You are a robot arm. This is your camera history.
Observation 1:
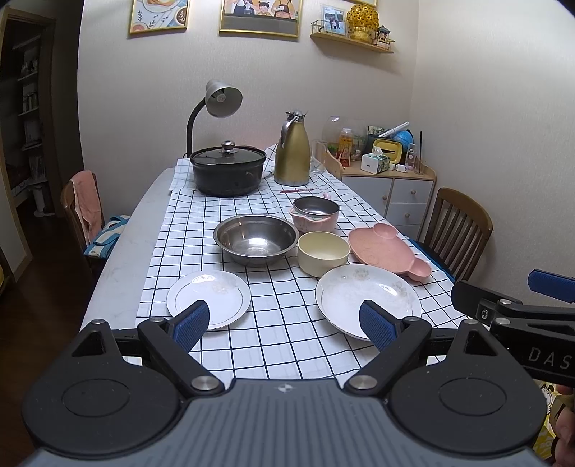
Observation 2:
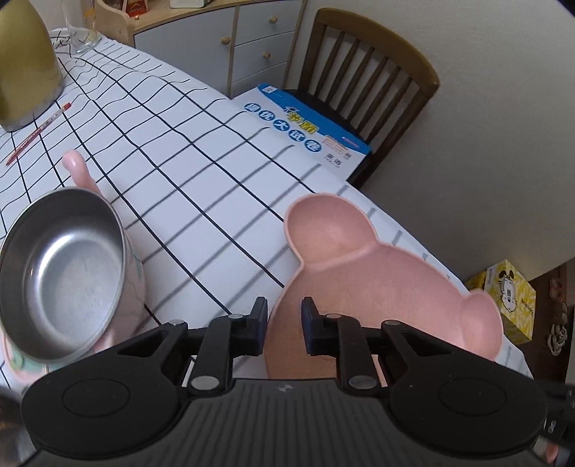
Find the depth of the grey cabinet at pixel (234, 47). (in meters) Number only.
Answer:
0.589
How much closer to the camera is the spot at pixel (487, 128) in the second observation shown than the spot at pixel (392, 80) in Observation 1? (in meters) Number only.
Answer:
0.683
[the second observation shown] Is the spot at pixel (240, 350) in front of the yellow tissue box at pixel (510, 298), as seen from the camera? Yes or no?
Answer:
Yes.
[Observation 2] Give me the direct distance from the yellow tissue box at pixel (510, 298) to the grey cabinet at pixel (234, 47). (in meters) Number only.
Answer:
1.176
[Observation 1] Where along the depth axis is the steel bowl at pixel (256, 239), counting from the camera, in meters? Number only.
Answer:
0.646
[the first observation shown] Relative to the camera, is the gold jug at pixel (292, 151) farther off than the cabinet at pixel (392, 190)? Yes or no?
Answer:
No.
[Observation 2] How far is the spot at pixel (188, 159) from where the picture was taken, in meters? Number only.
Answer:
0.254
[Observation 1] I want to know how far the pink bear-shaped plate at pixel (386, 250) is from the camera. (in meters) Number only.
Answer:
0.645
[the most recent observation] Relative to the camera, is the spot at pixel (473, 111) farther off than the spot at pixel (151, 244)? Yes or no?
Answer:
Yes.
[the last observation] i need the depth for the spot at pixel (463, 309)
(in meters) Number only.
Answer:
0.193
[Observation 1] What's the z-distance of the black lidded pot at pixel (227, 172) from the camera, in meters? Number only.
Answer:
0.808
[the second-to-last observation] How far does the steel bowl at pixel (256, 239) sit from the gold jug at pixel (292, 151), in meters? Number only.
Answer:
0.447
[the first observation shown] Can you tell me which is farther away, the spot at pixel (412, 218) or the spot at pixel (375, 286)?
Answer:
spot at pixel (412, 218)
